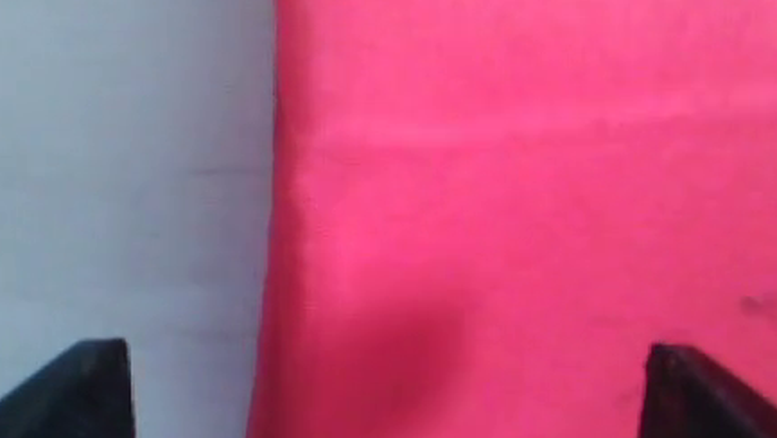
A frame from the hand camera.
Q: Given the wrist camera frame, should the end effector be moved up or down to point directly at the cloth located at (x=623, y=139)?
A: Up
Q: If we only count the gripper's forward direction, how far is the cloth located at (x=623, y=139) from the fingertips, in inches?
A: 1.2 inches
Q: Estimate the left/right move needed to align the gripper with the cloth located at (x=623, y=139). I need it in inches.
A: 1.4 inches to the right
